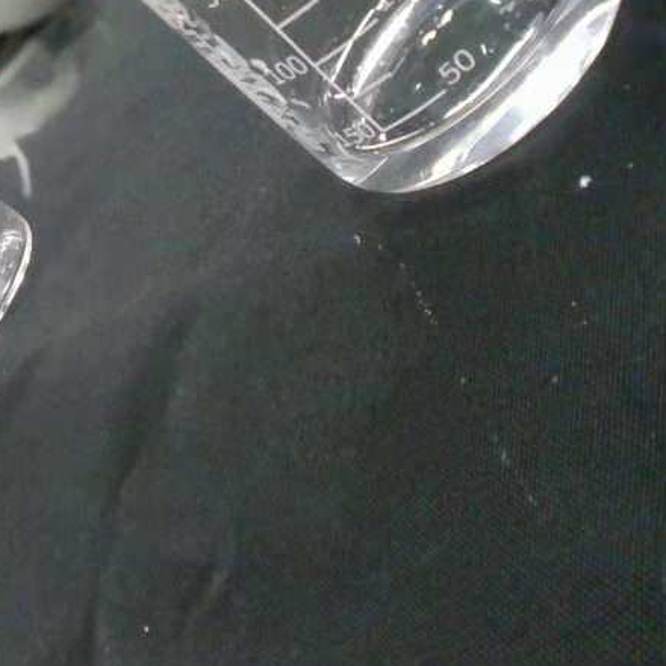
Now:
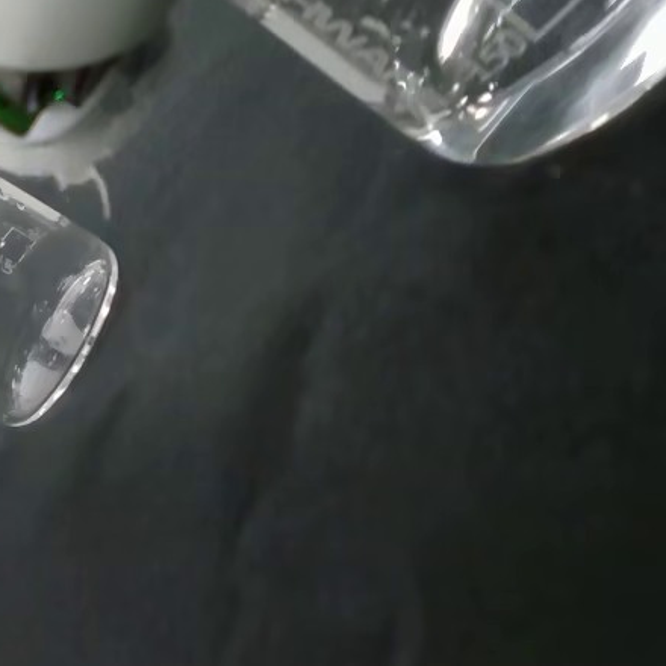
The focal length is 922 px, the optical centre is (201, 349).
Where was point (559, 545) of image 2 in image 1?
[328, 513]
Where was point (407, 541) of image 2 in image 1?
[236, 502]
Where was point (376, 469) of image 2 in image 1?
[221, 448]
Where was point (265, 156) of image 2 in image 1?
[166, 164]
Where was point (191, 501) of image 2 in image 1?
[84, 458]
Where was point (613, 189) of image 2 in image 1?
[399, 260]
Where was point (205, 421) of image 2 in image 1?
[99, 392]
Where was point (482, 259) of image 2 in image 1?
[311, 295]
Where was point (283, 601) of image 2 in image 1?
[147, 540]
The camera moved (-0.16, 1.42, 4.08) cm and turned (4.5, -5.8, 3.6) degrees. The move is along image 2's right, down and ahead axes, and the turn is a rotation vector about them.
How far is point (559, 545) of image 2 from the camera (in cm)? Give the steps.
In image 1: (328, 513)
Lens distortion: small
Without the rotation = (328, 513) rotated by (-4.5, 5.8, -3.6) degrees = (441, 581)
Shift in x = 441 - 559 = -118 px
Pixels from centre = 441 - 201 = 240 px
Depth = (focal length × move right - pixels from centre × move ahead) / shift = (922 × (-0.16) - 240 × 4.08) / (-118) = (-147.52 - 979.2) / (-118) = -1126.72 / (-118) = 9.5 cm
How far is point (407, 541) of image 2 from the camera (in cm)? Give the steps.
In image 1: (236, 502)
Lens distortion: small
Without the rotation = (236, 502) rotated by (-4.5, 5.8, -3.6) degrees = (344, 574)
Shift in x = 344 - 407 = -63 px
Pixels from centre = 344 - 201 = 143 px
Depth = (focal length × move right - pixels from centre × move ahead) / shift = (922 × (-0.16) - 143 × 4.08) / (-63) = (-147.52 - 583.44) / (-63) = -730.96 / (-63) = 11.6 cm
